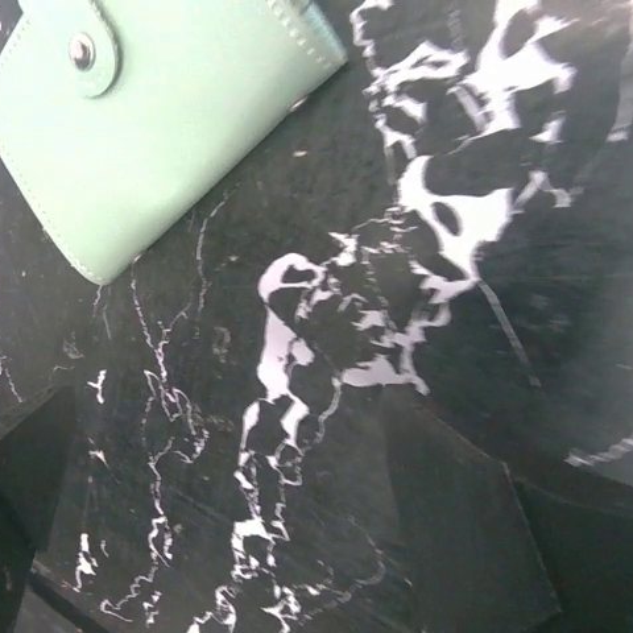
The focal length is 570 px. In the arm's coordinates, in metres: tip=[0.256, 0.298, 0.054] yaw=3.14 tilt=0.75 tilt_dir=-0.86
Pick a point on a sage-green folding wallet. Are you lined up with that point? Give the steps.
Sage-green folding wallet: at (141, 89)
Where the gripper would land if lowered vertically: (289, 348)
Error right in the image ≈ -0.037 m
Error up in the image ≈ 0.077 m
Image right, in the arm's axes = (cos(yaw), sin(yaw)) = (cos(3.14), sin(3.14)) = (-1.000, 0.002)
Image up, in the arm's axes = (-sin(yaw), cos(yaw)) = (-0.002, -1.000)
Move = error right × image right + error up × image up = -0.037 × (-1.000, 0.002) + 0.077 × (-0.002, -1.000) = (0.037, -0.077) m
Target = tip + move = (0.256, 0.298) + (0.037, -0.077) = (0.293, 0.221) m
Length of the move = √(0.037² + (-0.077)²) = 0.085 m
Lined up (within 0.02 m)? 0.085 ≥ 0.02, so no
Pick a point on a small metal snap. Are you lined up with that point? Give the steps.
Small metal snap: at (79, 42)
Where the gripper would land if lowered vertically: (289, 348)
Error right in the image ≈ -0.055 m
Error up in the image ≈ 0.089 m
Image right, in the arm's axes = (cos(yaw), sin(yaw)) = (cos(3.14), sin(3.14)) = (-1.000, 0.002)
Image up, in the arm's axes = (-sin(yaw), cos(yaw)) = (-0.002, -1.000)
Move = error right × image right + error up × image up = -0.055 × (-1.000, 0.002) + 0.089 × (-0.002, -1.000) = (0.055, -0.089) m
Target = tip + move = (0.256, 0.298) + (0.055, -0.089) = (0.311, 0.209) m
Length of the move = √(0.055² + (-0.089)²) = 0.105 m
Lined up (within 0.02 m)? 0.105 ≥ 0.02, so no
